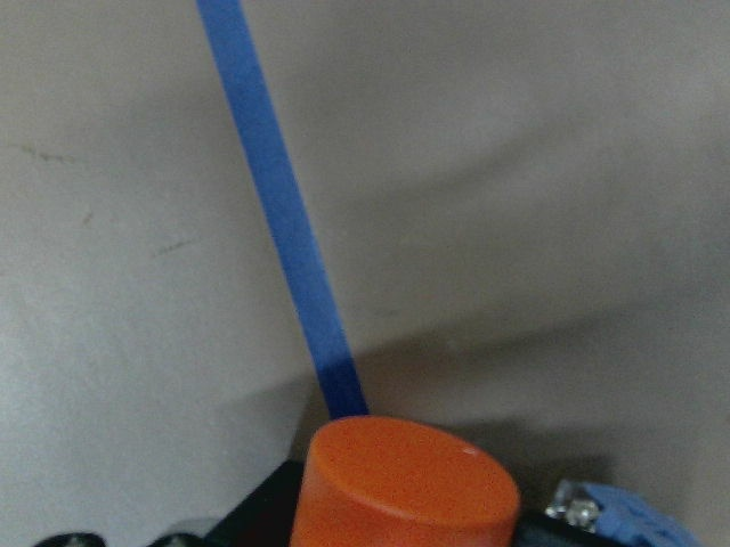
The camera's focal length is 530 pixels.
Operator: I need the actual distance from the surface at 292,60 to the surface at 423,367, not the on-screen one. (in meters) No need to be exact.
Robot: 0.08 meters.
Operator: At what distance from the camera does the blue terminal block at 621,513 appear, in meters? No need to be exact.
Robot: 0.13 meters.
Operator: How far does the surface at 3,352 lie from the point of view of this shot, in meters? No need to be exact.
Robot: 0.13 meters.
